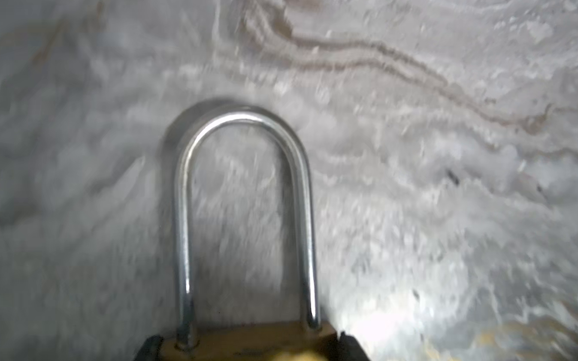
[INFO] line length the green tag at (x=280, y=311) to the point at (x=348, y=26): No green tag in view
[INFO] viewer distance to the tabletop at (x=379, y=329): 10.8 centimetres
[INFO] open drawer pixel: Not in frame
[INFO] distance camera to the point at (x=561, y=45): 12.7 centimetres
